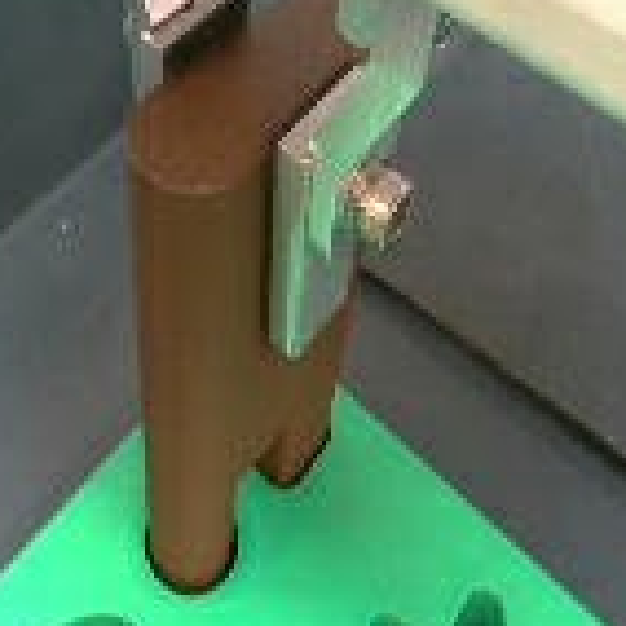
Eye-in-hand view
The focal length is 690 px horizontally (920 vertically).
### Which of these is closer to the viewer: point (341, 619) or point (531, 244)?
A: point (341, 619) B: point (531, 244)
A: point (341, 619)

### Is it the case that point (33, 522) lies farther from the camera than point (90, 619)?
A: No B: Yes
B: Yes

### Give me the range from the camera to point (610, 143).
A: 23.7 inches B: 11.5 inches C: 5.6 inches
B: 11.5 inches

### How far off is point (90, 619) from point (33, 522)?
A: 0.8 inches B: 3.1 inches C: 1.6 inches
B: 3.1 inches

